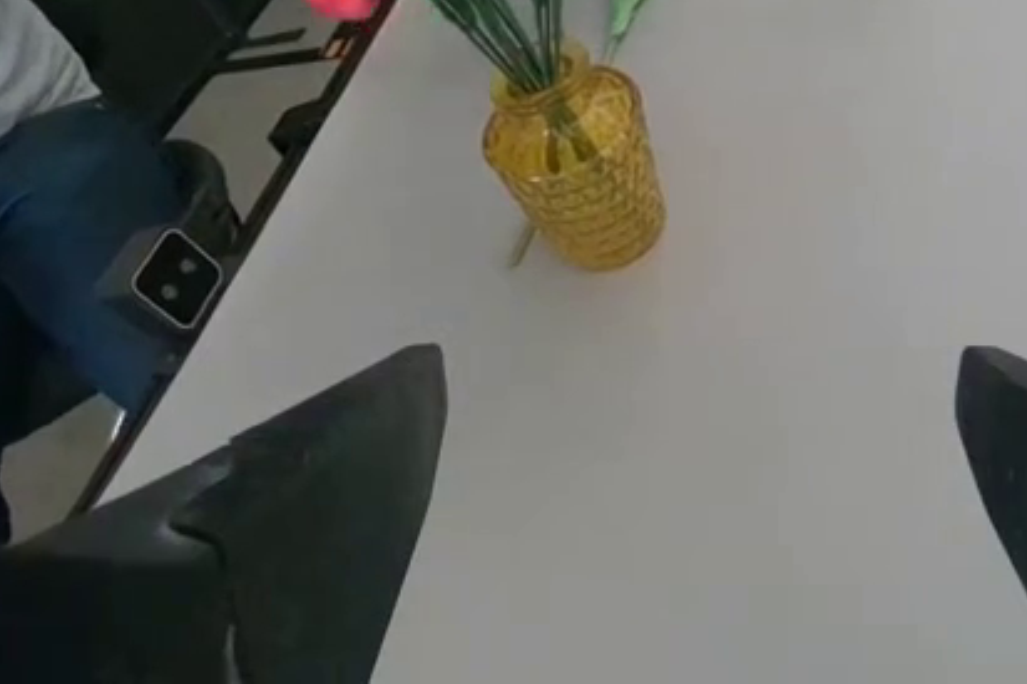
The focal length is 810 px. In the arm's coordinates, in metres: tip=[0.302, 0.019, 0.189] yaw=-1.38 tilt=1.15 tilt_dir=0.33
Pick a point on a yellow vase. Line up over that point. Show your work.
Yellow vase: pixel (570, 160)
Spot straight below the gripper: below the image
Gap right in the image ≈ -0.072 m
Gap up in the image ≈ 0.196 m
Image right, in the arm's axes = (cos(yaw), sin(yaw)) = (cos(-1.38), sin(-1.38)) = (0.190, -0.982)
Image up, in the arm's axes = (-sin(yaw), cos(yaw)) = (0.982, 0.190)
Move = gap right × image right + gap up × image up = -0.072 × (0.190, -0.982) + 0.196 × (0.982, 0.190) = (0.179, 0.108) m
Goal = tip + move = (0.302, 0.019) + (0.179, 0.108) = (0.481, 0.127) m
Distance to move = √(0.179² + 0.108²) = 0.209 m
Lined up to begin with (within 0.02 m)? 0.209 ≥ 0.02, so no
